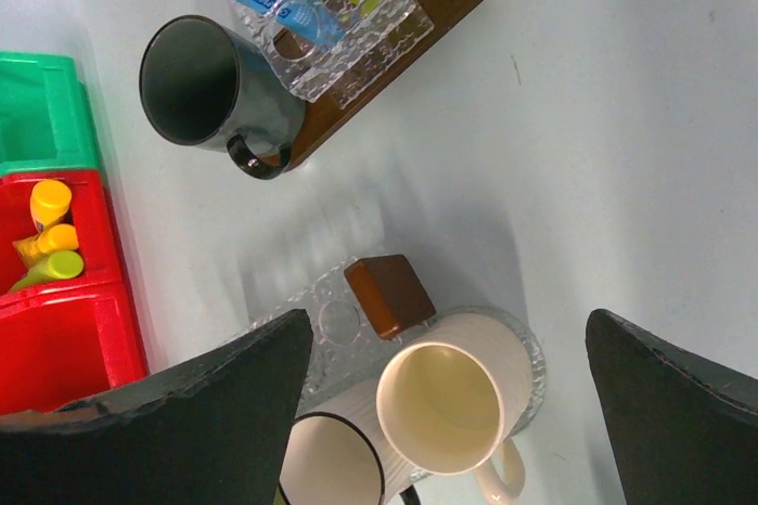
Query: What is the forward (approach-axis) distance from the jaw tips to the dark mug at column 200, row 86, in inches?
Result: around 10.4 in
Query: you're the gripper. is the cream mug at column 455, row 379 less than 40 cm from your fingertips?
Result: yes
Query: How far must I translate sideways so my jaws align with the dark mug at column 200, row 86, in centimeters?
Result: 20.0 cm to the left
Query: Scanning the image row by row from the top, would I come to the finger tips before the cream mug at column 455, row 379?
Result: yes
